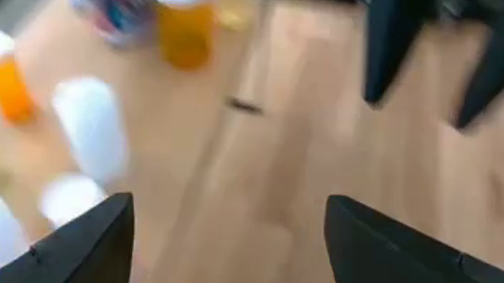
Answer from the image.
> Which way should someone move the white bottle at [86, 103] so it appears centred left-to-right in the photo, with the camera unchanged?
right
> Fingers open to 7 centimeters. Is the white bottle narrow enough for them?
Yes.
